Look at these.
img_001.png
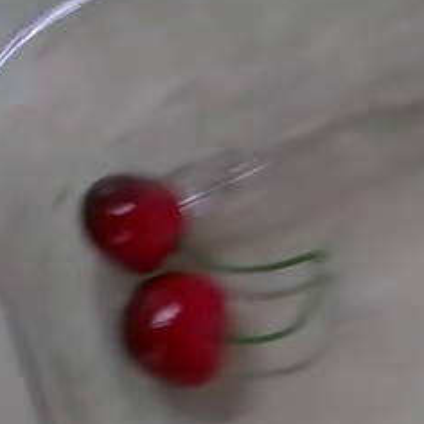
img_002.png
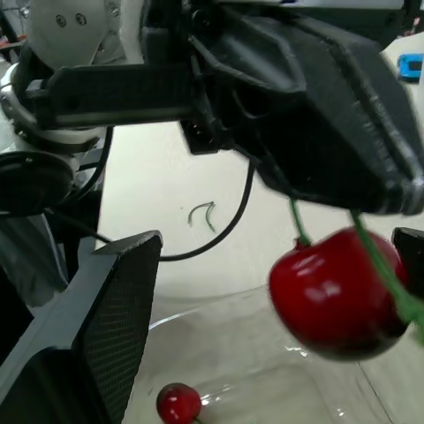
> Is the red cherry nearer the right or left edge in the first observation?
Left
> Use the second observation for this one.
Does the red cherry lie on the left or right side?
Right
